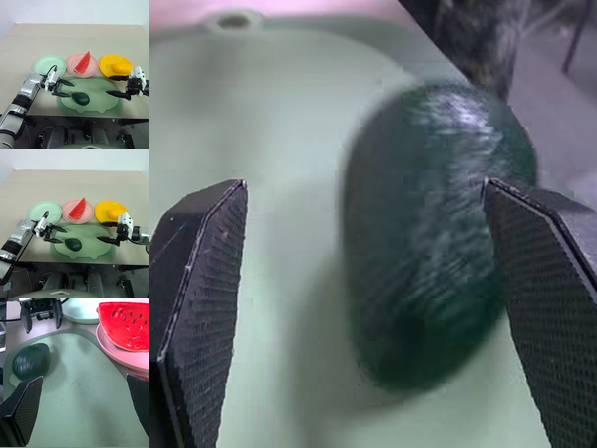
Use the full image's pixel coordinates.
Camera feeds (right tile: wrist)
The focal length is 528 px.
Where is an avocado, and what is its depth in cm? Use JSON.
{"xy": [433, 229], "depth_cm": 12.8}
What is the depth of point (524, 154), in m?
0.14
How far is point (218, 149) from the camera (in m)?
0.22
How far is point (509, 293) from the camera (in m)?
0.10
